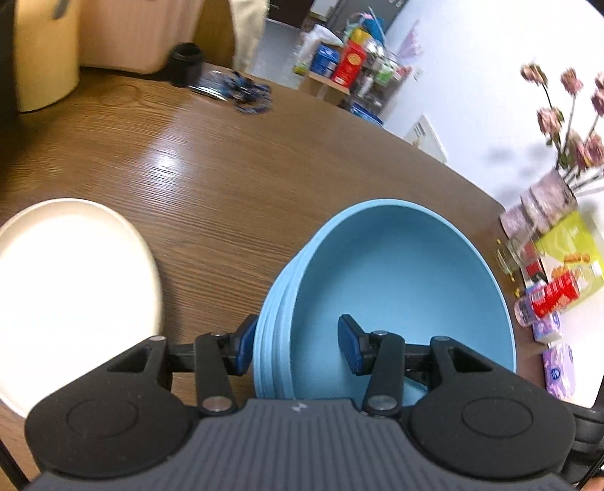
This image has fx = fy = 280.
If you measured from the camera, how much farther would the black cylinder near (185, 60) be than point (116, 329)? Answer: About 6.0 in.
Which one is more distant from the lens: the wooden table near (226, 170) or point (484, 137)? Answer: Point (484, 137).
what is distance between the wooden table near (226, 170) and the black cylinder near (185, 60) Answer: About 8.8 in.
From where the camera sits, does point (121, 70) lie nearer than point (161, 270)? Write 1 for yes and 0 for no. Answer: 0
Please verify whether the lens is less than 10 in from point (333, 285). Write 1 for yes and 0 for no. Answer: 1
Tell me the distance between the camera and the white plate near (68, 283). Answer: About 7.5 in.
what is distance of point (190, 56) to the camera Answer: About 13.7 in.
Camera distance of point (282, 199)? Answer: About 13.8 in.
